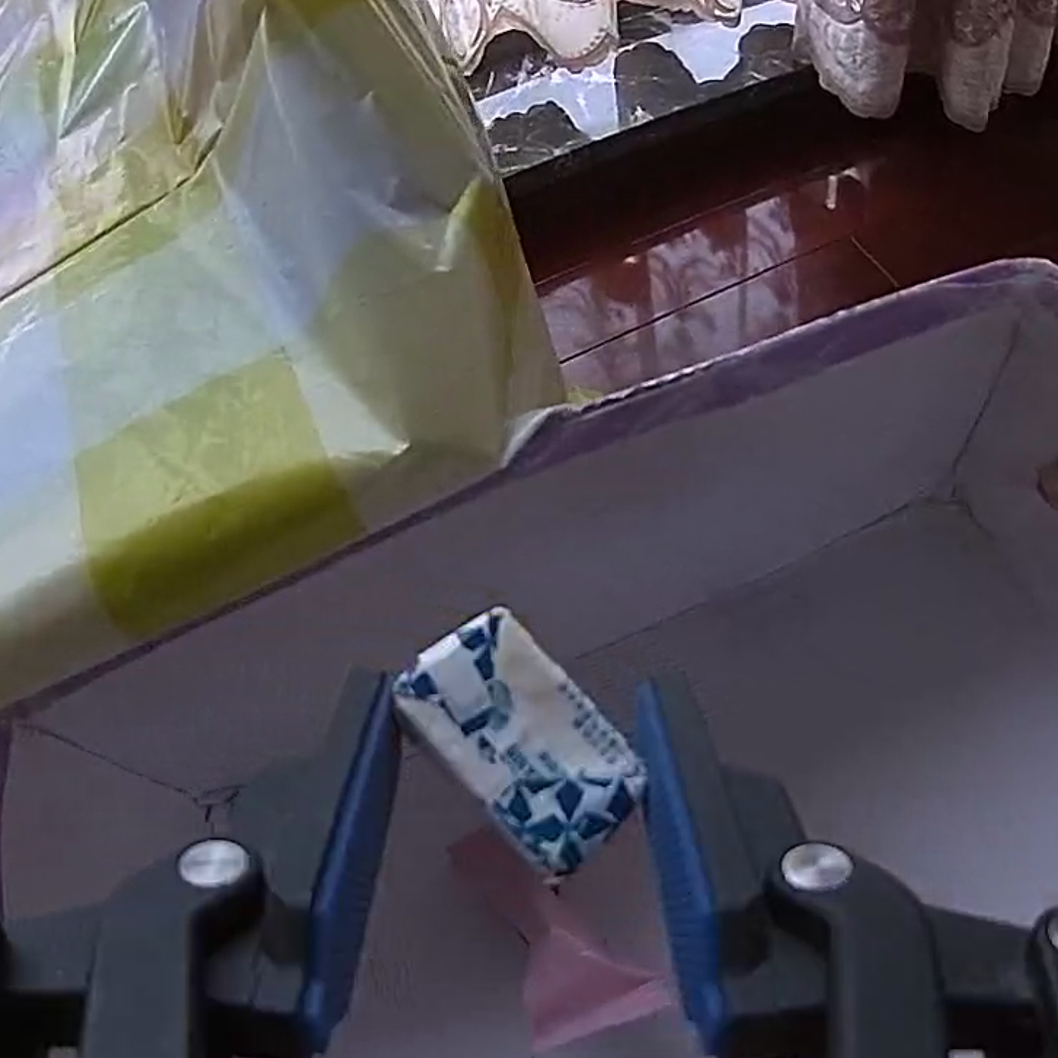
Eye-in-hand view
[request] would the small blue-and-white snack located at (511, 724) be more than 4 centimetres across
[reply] no
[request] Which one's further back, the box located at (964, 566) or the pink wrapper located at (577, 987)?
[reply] the box
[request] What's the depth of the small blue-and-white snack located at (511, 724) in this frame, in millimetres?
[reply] 113 millimetres
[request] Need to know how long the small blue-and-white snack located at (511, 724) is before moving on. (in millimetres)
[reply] 34 millimetres
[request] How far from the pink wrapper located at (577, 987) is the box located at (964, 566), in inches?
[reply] 7.2 inches
